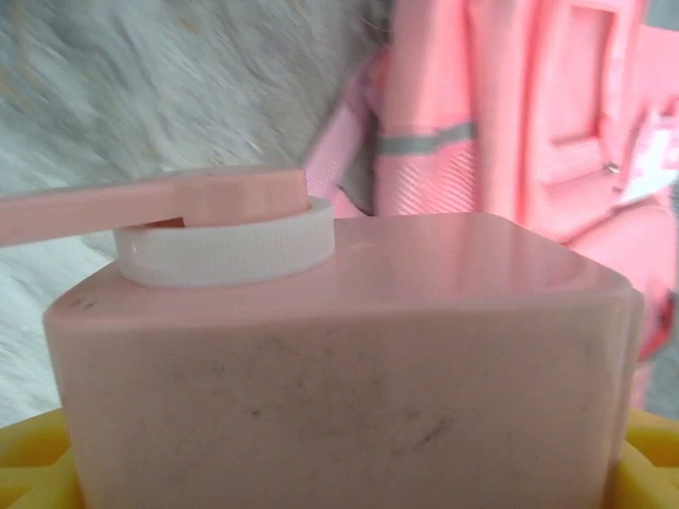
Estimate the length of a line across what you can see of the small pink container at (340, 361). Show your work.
Actual span ≈ 7.3 cm
Edges: (48, 339), (639, 339)
Span in the image = 639 - 48 = 591 px
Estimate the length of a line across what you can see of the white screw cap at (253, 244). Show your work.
Actual span ≈ 3.2 cm
Edges: (118, 266), (333, 232)
Span in the image = √((333 - 118)² + (266 - 232)²) = 218 px
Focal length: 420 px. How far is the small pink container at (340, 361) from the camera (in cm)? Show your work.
Depth = focal length · actual span / span in the image = 420 · 7.3 / 591 = 5.2 cm
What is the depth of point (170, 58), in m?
0.20
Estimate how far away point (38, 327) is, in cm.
18.6
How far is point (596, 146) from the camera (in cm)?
27.5
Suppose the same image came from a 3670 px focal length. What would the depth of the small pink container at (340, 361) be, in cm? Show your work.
Depth = focal length · actual span / span in the image = 3670 · 7.3 / 591 = 45.3 cm
